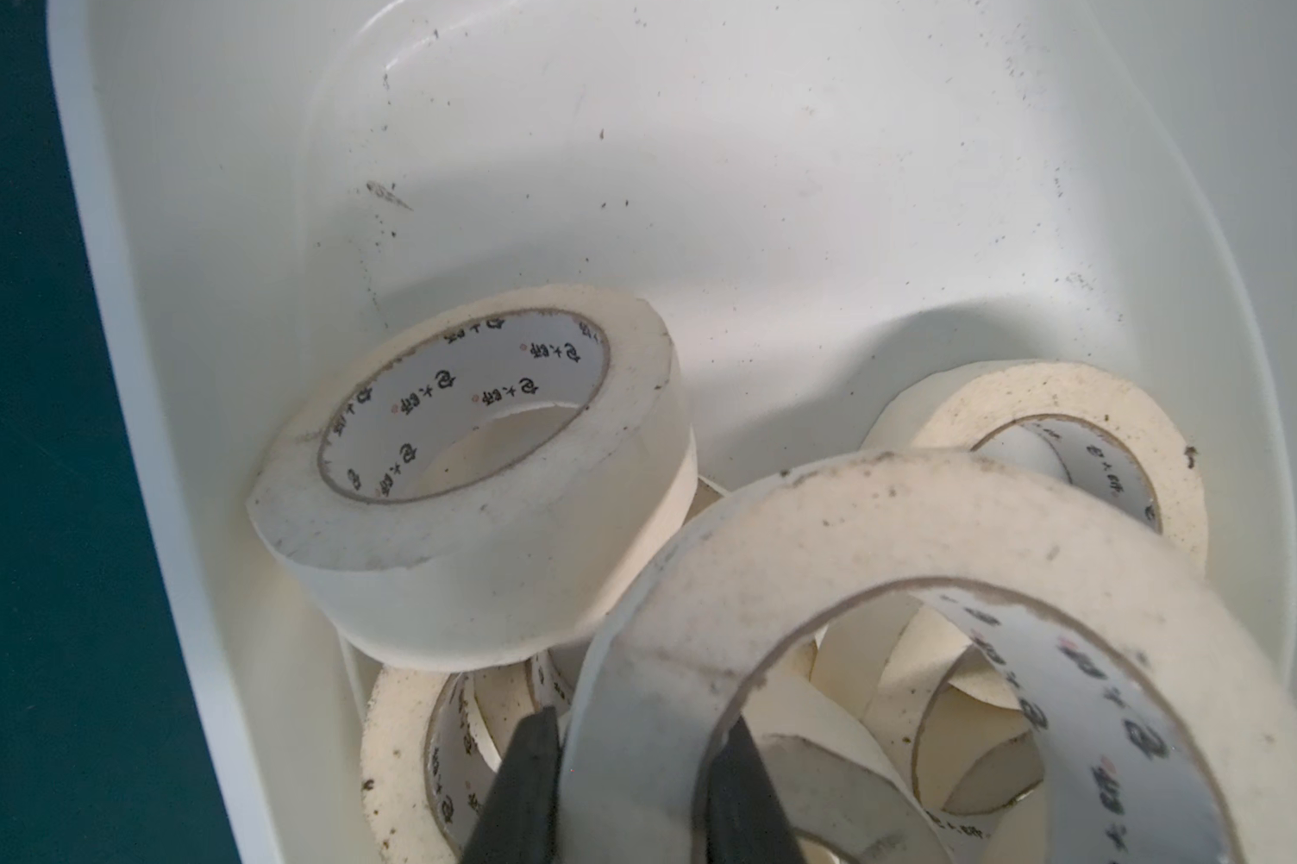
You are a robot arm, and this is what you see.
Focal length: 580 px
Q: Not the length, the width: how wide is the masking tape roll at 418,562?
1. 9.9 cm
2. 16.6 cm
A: 1. 9.9 cm
